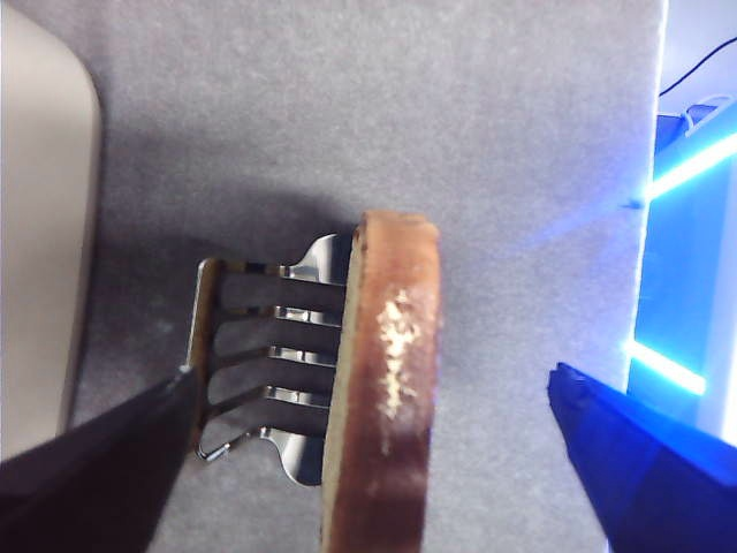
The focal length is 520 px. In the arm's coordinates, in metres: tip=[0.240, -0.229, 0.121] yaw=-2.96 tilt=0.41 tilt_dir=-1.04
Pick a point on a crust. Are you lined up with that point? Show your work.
Crust: pixel (392, 368)
Going straight down, the gripper lands at: (413, 341)
Offset right in the image ~ 0.009 m (as if seen from straight overhead; perspective puts the point's pixel left of the landing spot)
Offset up in the image ~ 0.010 m (as if seen from straight overhead; perspective puts the point's pixel below the landing spot)
Image right, in the arm's axes = (cos(yaw), sin(yaw)) = (cos(-2.96), sin(-2.96)) = (-0.984, -0.181)
Image up, in the arm's axes = (-sin(yaw), cos(yaw)) = (0.181, -0.984)
Move = offset right * image right + offset up * image up = 0.009 * (-0.984, -0.181) + 0.010 * (0.181, -0.984) = (-0.007, -0.011) m
New position = tip + move = (0.240, -0.229) + (-0.007, -0.011) = (0.233, -0.240) m
Distance to move = sqrt((-0.007)**2 + (-0.011)**2) = 0.013 m
Lined up (within 0.02 m)? 0.013 < 0.02, so yes
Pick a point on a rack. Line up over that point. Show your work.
Rack: pixel (264, 358)
Going straight down, the gripper lands at: (413, 341)
Offset right in the image ~ -0.070 m
Offset up in the image ~ -0.009 m
Image right, in the arm's axes = (cos(yaw), sin(yaw)) = (cos(-2.96), sin(-2.96)) = (-0.984, -0.181)
Image up, in the arm's axes = (-sin(yaw), cos(yaw)) = (0.181, -0.984)
Move = offset right * image right + offset up * image up = -0.070 * (-0.984, -0.181) + (-0.009) * (0.181, -0.984) = (0.067, 0.022) m
New position = tip + move = (0.240, -0.229) + (0.067, 0.022) = (0.307, -0.207) m
Distance to move = sqrt(0.067**2 + 0.022**2) = 0.071 m
Lined up to begin with (within 0.02 m)? 0.071 >= 0.02, so no
